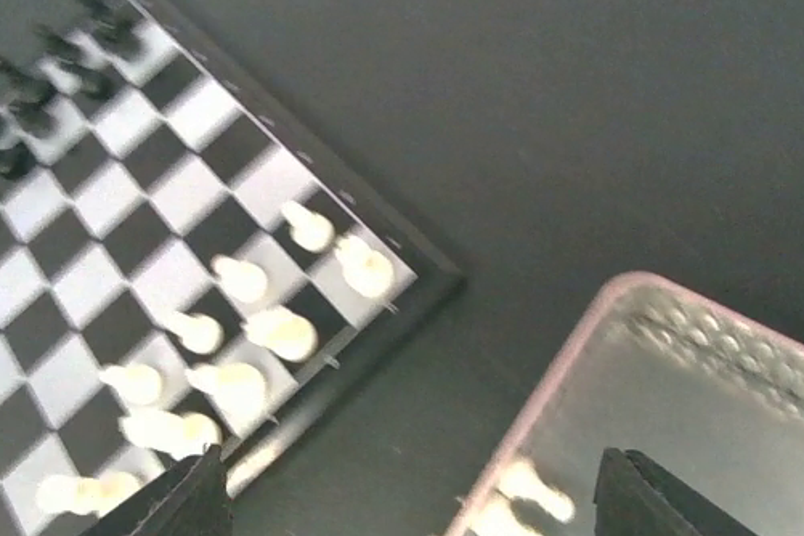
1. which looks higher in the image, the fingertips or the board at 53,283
The board at 53,283
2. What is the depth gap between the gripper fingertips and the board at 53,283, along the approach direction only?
191 mm
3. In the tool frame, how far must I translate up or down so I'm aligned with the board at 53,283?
Down: 65 mm
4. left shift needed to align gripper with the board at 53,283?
Yes
